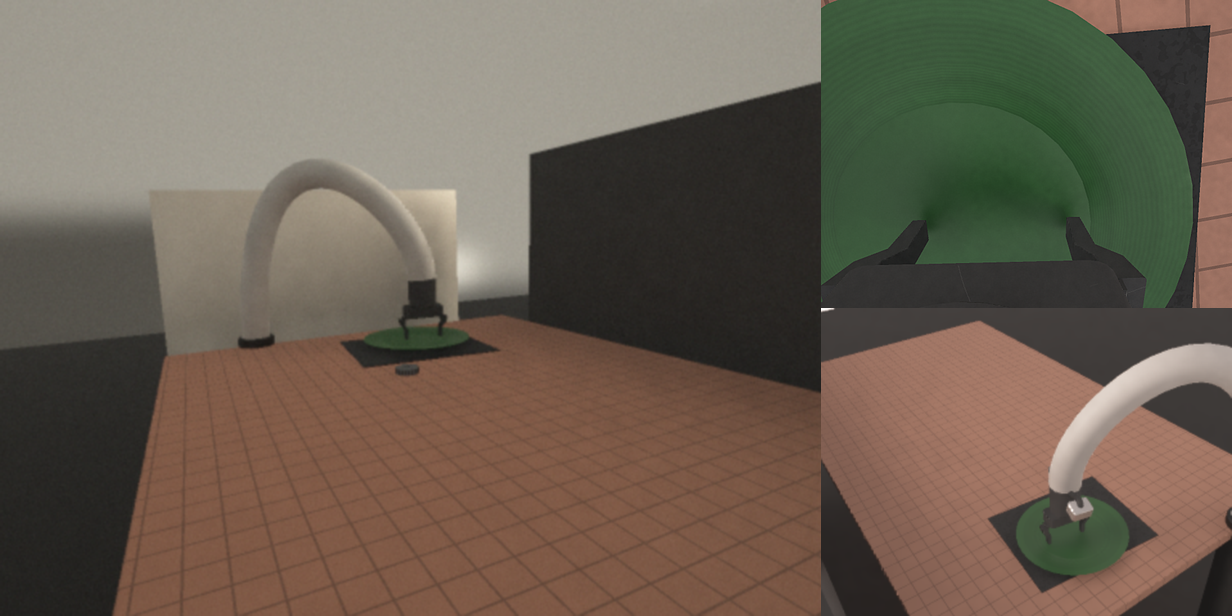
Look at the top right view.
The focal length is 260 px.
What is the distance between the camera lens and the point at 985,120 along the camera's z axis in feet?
0.47

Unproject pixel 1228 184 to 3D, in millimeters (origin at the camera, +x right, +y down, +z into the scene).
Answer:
(125, 19, 164)

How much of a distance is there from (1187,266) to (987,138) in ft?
0.50

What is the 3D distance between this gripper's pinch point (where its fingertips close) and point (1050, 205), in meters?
0.03

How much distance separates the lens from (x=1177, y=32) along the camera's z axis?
140mm

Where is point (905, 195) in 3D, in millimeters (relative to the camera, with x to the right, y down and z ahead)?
(-69, 24, 151)

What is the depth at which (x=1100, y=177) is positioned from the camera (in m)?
0.15

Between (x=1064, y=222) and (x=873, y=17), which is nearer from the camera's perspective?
(x=873, y=17)

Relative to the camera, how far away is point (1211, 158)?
16.0 centimetres

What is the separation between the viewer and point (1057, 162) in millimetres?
150

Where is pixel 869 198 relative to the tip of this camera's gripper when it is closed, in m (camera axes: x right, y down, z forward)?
(-0.073, -0.017, 0.000)

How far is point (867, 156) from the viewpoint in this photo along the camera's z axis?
0.14m

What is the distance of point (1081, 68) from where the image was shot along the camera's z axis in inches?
5.13

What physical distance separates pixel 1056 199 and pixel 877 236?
108mm

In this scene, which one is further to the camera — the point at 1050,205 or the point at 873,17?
the point at 1050,205

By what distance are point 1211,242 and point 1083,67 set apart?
0.14 metres

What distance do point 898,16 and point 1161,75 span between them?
13.6 centimetres

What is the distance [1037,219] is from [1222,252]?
127 mm

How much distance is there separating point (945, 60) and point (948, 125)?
0.03 m

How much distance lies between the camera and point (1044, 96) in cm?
13.6

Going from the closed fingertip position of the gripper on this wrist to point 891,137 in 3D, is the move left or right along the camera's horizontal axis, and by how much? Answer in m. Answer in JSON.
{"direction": "left", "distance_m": 0.057}

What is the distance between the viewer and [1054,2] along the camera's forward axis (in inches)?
5.41

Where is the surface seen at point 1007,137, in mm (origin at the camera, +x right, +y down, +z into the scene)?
(-10, -9, 146)
